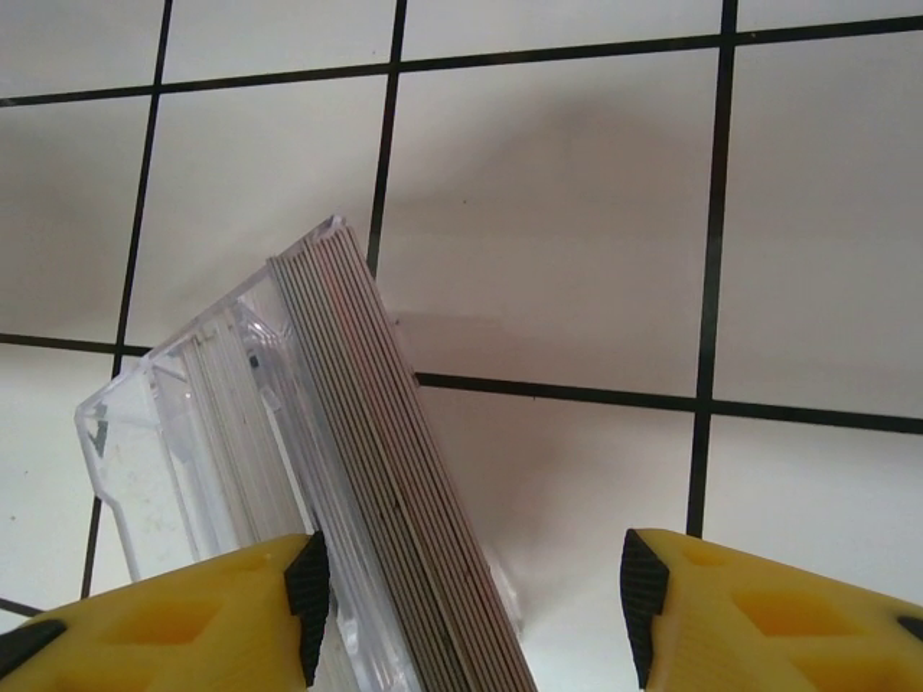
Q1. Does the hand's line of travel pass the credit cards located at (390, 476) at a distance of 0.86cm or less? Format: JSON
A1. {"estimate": false}

